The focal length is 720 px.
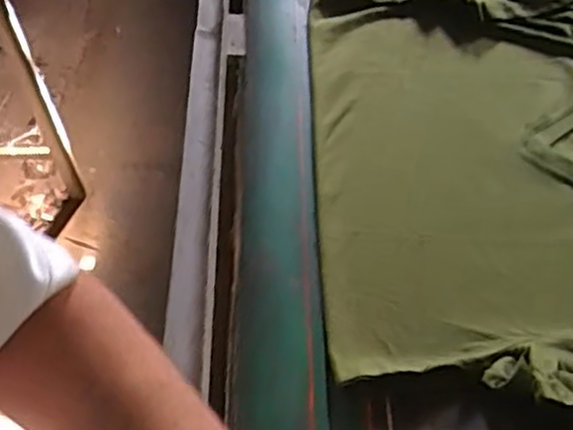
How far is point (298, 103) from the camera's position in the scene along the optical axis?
825mm

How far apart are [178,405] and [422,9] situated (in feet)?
2.158

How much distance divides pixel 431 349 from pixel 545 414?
0.104 meters

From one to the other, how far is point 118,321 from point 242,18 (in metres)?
0.584

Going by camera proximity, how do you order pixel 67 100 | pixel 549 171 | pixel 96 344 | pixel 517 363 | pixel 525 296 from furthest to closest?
pixel 67 100
pixel 549 171
pixel 525 296
pixel 517 363
pixel 96 344

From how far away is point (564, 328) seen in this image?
0.630 meters

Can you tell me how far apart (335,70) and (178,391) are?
0.520m

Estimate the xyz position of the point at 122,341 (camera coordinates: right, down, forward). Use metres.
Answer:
(-0.089, 0.068, 0.396)

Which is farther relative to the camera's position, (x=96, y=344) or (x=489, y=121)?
(x=489, y=121)

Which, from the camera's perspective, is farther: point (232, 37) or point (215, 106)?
point (232, 37)

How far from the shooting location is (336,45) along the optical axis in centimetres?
85.9

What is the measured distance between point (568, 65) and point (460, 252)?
12.65 inches

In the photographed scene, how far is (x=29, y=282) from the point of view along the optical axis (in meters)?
0.363

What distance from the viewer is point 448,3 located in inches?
35.34

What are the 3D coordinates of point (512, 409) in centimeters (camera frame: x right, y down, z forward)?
(18.4, 15.8, 57.9)

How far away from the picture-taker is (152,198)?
6.379 ft

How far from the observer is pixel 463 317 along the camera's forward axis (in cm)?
63.7

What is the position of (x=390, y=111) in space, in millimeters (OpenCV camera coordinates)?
(114, -114, 783)

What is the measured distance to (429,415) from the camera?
57.8cm

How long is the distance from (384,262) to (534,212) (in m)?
0.169

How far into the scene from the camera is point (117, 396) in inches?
14.98

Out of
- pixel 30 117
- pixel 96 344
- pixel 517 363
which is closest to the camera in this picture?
pixel 96 344

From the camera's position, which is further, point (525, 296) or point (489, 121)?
point (489, 121)
